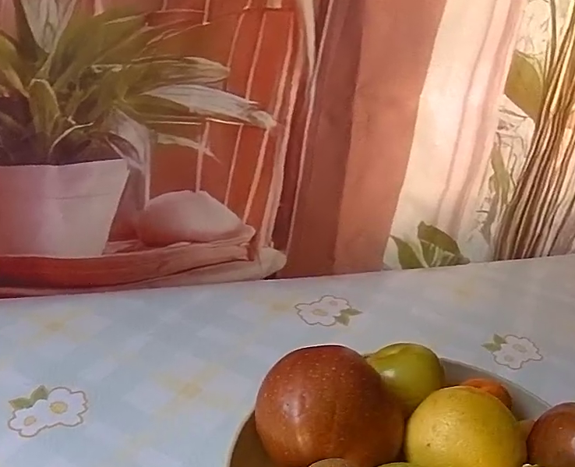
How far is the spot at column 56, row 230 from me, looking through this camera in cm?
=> Looks like 45.6 centimetres.
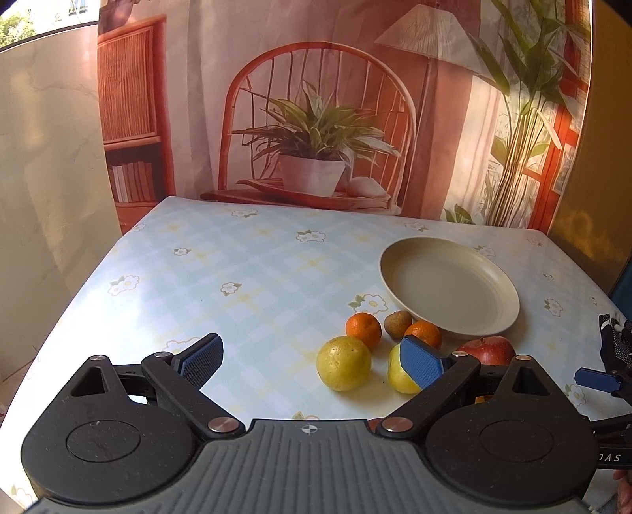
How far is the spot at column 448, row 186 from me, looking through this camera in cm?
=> Looks like 62.6 centimetres.
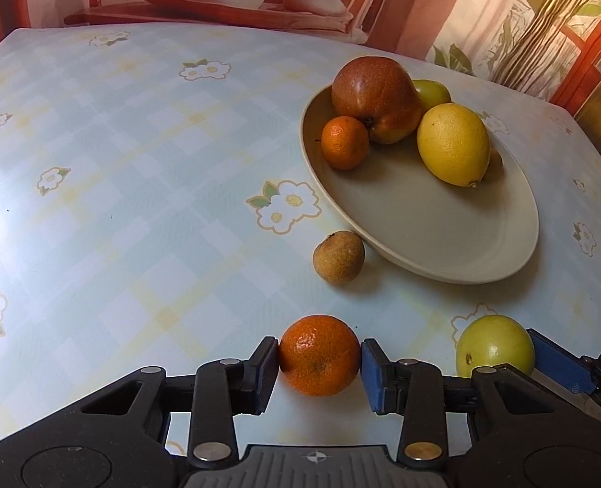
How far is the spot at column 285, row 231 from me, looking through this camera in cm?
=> Looks like 21.3 centimetres.
